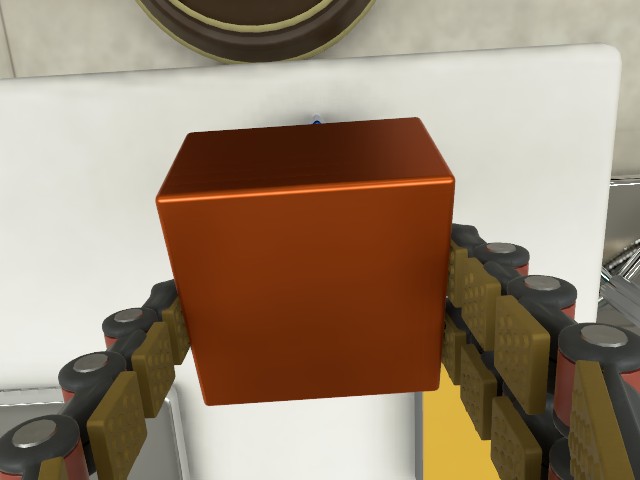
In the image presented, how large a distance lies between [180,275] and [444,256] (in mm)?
75

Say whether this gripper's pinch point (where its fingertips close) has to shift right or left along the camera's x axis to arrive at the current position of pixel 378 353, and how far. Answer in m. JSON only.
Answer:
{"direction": "right", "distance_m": 0.020}

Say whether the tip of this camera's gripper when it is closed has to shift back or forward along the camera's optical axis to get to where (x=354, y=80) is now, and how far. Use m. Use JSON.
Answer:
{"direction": "forward", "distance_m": 0.192}

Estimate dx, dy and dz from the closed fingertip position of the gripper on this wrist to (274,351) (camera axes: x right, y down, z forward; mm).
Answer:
(-13, 11, 4)

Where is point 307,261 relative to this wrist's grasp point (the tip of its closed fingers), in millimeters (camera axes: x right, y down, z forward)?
(-2, -18, -14)

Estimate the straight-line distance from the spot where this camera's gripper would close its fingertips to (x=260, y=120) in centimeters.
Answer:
22.8

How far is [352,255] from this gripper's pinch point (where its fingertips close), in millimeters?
26

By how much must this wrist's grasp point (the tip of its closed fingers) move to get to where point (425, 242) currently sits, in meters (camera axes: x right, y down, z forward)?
(0.031, -0.023, -0.016)

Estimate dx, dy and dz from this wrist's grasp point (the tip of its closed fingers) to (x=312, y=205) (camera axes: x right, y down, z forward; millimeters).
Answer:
(-1, -33, -23)

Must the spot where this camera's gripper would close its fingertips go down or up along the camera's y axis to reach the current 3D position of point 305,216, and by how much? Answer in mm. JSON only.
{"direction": "up", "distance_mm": 30}

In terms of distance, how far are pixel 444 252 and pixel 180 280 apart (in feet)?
0.248

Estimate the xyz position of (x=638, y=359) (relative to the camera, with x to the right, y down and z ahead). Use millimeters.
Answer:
(54, 20, 93)

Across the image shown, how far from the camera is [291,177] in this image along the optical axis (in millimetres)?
147

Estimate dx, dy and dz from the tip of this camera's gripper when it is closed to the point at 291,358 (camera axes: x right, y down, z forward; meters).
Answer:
(-0.008, 0.014, 0.005)

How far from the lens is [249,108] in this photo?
0.363 m

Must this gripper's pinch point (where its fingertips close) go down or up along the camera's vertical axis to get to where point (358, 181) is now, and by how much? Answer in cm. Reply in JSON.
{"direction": "up", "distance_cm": 3.9}

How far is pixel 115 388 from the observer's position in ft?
0.389

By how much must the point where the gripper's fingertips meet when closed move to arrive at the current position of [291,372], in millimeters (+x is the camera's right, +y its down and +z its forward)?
(-8, 19, 9)

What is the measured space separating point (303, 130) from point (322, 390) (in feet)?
0.283

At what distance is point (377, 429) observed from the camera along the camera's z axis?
1.441 ft
